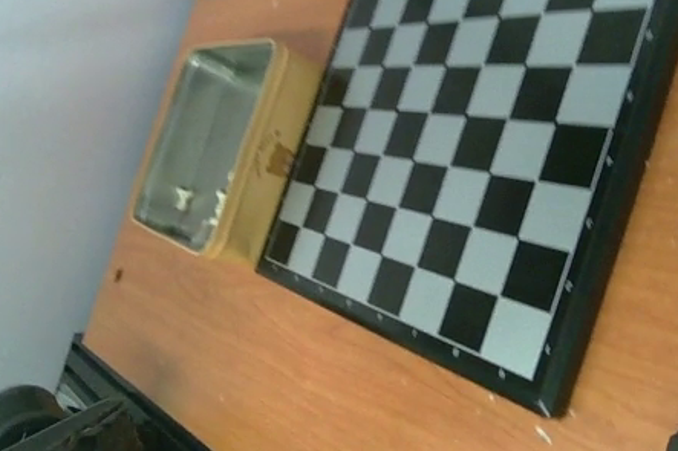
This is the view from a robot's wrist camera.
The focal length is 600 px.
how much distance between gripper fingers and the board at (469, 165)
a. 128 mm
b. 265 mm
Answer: b
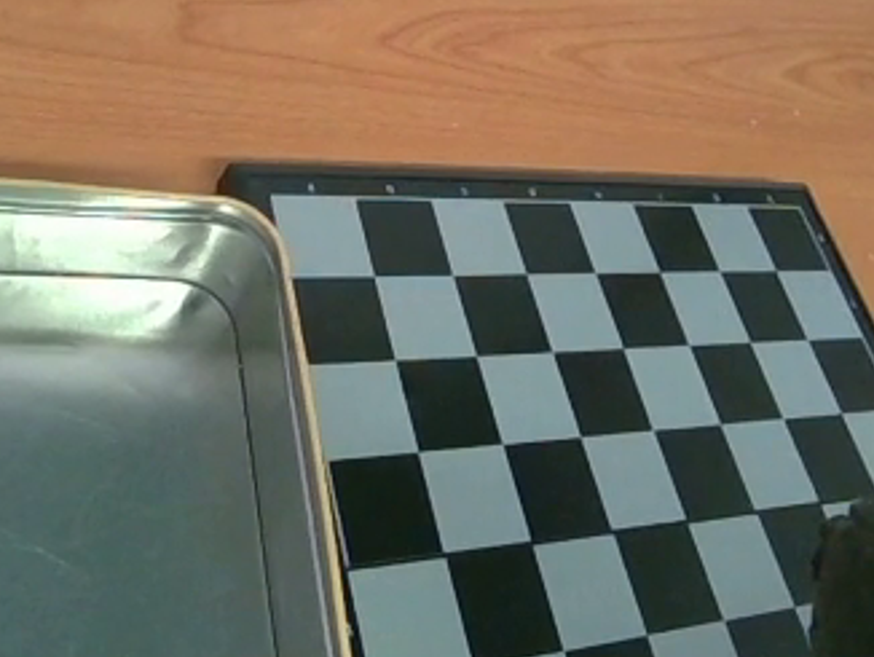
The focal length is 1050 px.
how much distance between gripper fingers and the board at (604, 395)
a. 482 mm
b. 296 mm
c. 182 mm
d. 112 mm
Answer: b
